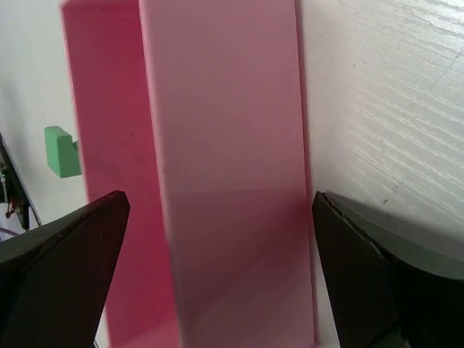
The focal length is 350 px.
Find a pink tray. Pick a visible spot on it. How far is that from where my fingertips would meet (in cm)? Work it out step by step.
Where the fingertips would meet: pixel (220, 200), depth ≈ 14.9 cm
Pink tray: pixel (180, 33), depth ≈ 10.5 cm
Ahead = object depth - fingertip depth = 10.5 - 14.9 = -4.4 cm
Right of the fingertips ≈ -1.0 cm
Down from the fingertips ≈ -5.5 cm
Straight-line distance = sqrt(ahead^2 + right^2 + down^2) = sqrt((-4.4)^2 + (-1.0)^2 + (-5.5)^2) = 7.1 cm
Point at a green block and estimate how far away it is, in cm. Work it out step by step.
Position in the image: (63, 160)
Edge pixels: (58, 127), (66, 177)
Size in pixels = sqrt((66 - 58)^2 + (177 - 127)^2) = 51 px
Real size ≈ 3.5 cm
Distance from the camera = focal length * real size / size in pixels = 350 * 3.5 / 51 = 24.0 cm
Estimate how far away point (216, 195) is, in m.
0.117
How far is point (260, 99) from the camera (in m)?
0.129
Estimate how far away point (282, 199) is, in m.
0.140
